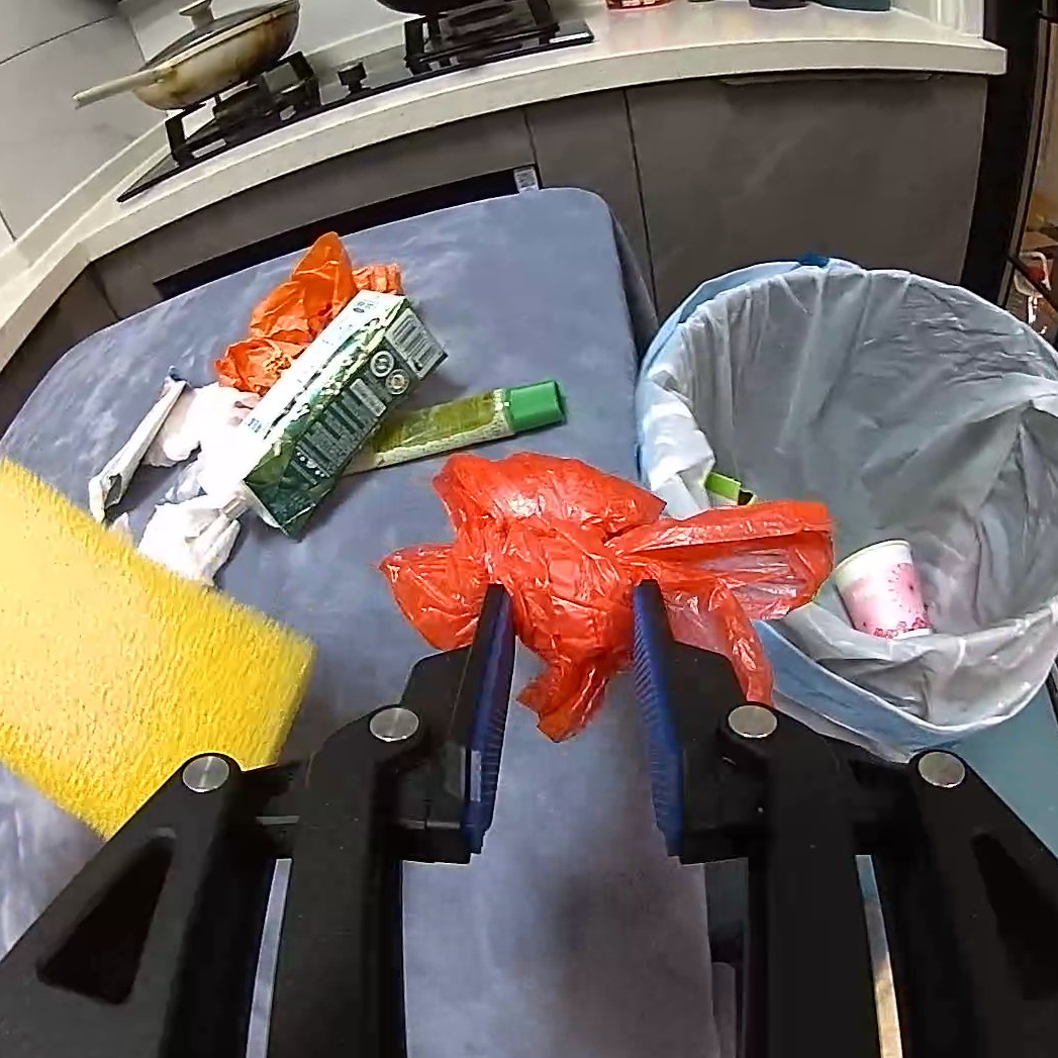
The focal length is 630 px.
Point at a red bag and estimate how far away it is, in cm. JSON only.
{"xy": [599, 550], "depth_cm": 13.0}
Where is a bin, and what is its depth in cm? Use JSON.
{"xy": [923, 377], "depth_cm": 35.5}
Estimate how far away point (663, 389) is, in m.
0.275
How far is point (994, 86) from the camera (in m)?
0.601
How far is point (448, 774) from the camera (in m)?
0.072
